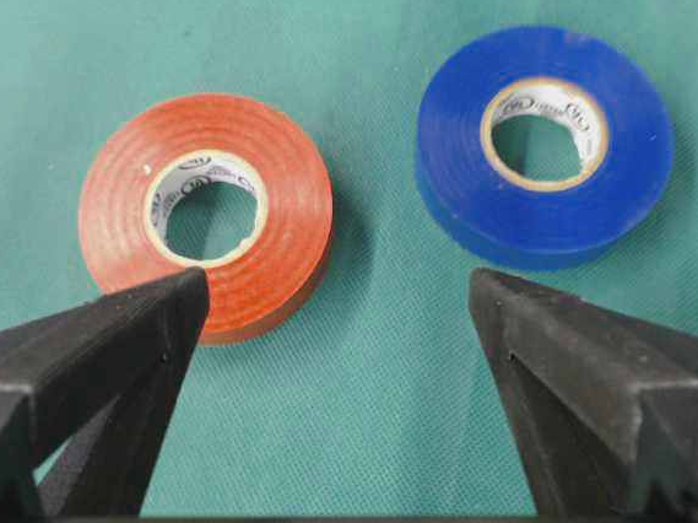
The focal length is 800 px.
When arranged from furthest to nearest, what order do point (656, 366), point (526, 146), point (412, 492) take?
point (526, 146), point (412, 492), point (656, 366)

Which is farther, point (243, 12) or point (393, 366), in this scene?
point (243, 12)

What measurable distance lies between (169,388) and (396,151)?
0.458 feet

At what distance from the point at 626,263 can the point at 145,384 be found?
16.2 cm

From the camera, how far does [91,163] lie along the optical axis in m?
0.256

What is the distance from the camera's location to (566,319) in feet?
0.372

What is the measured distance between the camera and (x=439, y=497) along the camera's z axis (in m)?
0.222

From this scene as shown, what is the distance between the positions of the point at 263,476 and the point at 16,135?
137 millimetres

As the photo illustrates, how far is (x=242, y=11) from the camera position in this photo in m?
0.273

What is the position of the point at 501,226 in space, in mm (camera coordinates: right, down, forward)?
(43, -10, 226)

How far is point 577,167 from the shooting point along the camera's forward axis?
0.251 m

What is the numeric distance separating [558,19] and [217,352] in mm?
158

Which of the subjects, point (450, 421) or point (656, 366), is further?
point (450, 421)

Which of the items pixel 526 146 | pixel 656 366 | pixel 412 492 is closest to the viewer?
pixel 656 366

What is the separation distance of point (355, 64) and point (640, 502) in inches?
8.00

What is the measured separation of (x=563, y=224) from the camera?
0.740ft

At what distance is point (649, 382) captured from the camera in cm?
8.9

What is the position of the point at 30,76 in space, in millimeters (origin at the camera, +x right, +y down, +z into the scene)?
(-107, -62, 266)

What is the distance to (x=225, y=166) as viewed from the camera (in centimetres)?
24.1

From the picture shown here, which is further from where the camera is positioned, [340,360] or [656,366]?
[340,360]

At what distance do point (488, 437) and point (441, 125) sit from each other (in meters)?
0.091

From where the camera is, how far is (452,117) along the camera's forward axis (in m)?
0.237

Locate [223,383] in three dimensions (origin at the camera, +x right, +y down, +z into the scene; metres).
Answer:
(-0.037, 0.036, 0.233)
